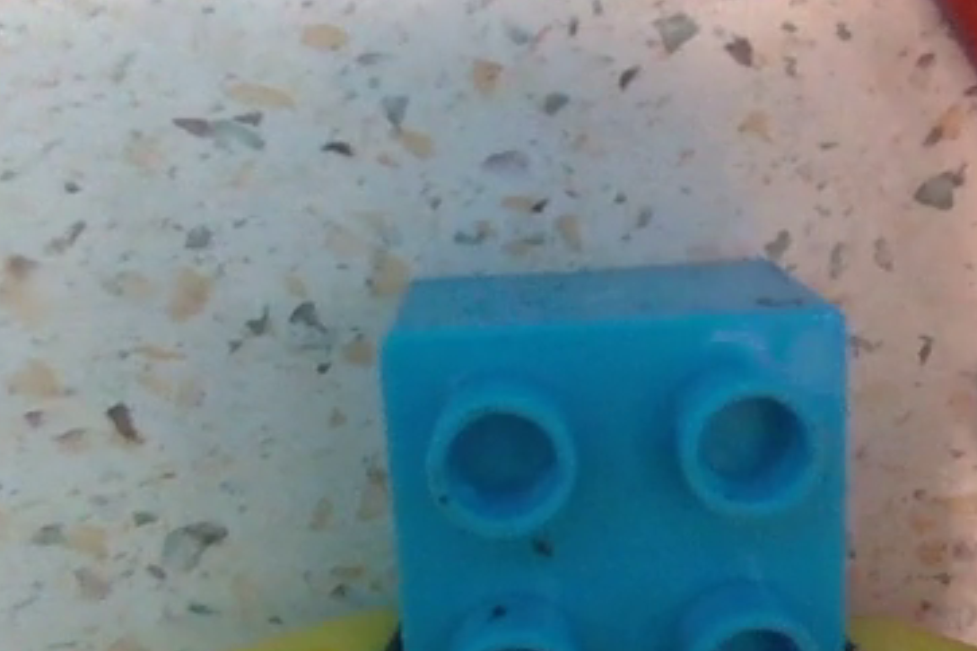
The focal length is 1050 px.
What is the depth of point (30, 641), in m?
0.090
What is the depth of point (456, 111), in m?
0.085
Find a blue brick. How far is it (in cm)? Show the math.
Pixel: (617, 445)
Edge pixels: (402, 594), (841, 594)
Size in pixels = 841 - 402 = 439 px
Real size ≈ 3.1 cm
Depth = focal length · real size / size in pixels = 1050 · 3.1 / 439 = 7.4 cm
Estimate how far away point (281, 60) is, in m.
0.083
